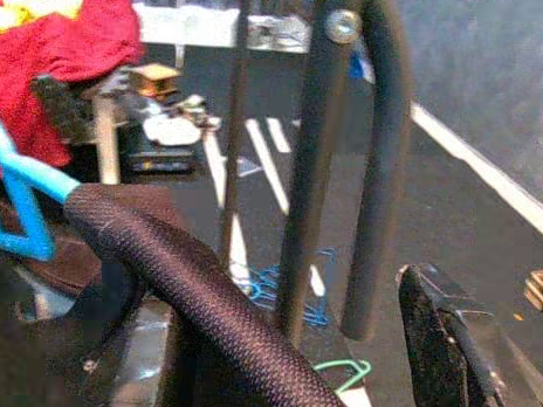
Q1. Could you estimate how far point <149, 227> is from the camera in cm? Number only.
A1. 9.2

Q2. Work out how far point <126, 338> is from point <468, 307>. In cm, please. Number only.
A2. 5.9

Q3. Please tell me the depth of point <259, 323> as seen from the camera. In cm, please. Number only.
A3. 7.8

Q4. dist point <444, 400> to point <149, 227> in cm? Number only.
A4. 6.1

Q5. How far does the camera sit from point <123, 69> in cm? Number only.
A5. 115.8

Q6. In terms of distance from the camera, by what margin does point <104, 154> exceed point <444, 400> in cm? Number only.
A6. 121.9

Q7. In the actual world, point <104, 154> is how far from point <259, 323> in cm? Number only.
A7. 130.9

Q8. At what distance from the camera does point <126, 338> appear in cm? Number only.
A8. 7.2

